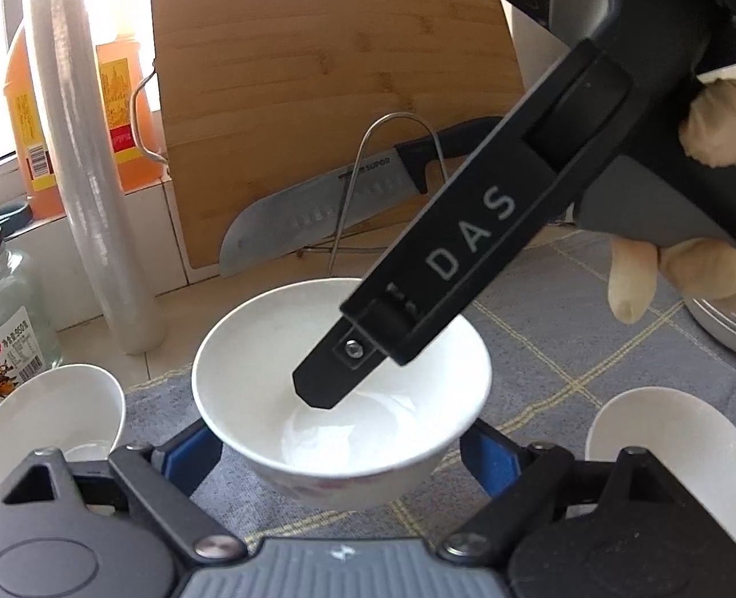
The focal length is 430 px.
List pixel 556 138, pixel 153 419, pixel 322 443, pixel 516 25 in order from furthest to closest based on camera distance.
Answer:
pixel 516 25, pixel 153 419, pixel 322 443, pixel 556 138

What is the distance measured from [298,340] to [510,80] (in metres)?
0.358

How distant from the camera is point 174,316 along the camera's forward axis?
343 mm

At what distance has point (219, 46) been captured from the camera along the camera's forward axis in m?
0.278

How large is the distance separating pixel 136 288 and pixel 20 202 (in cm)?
20.0

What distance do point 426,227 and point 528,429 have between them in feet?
0.667

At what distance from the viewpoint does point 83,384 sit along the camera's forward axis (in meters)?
0.213

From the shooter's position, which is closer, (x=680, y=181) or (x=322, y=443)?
(x=680, y=181)

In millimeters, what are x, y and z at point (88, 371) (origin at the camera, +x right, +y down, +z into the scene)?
(-165, 41, 212)

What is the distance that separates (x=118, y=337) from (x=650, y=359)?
417 millimetres

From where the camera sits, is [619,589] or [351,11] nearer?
[619,589]

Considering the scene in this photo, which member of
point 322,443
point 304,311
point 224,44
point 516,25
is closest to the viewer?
point 322,443

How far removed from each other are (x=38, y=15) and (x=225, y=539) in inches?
11.80

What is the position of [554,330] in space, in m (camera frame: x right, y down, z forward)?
(0.147, 0.023, 0.315)

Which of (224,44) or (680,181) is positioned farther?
(224,44)

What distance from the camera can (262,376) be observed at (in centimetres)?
16.6

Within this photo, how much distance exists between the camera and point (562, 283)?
37.0cm

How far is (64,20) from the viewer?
17.4 cm

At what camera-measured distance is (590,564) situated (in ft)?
0.166

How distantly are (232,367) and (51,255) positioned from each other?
0.275 metres

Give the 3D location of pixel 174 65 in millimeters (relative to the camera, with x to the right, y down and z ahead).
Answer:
(-144, -180, 267)

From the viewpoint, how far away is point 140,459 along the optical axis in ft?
0.278

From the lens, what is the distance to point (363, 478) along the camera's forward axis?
0.340 ft
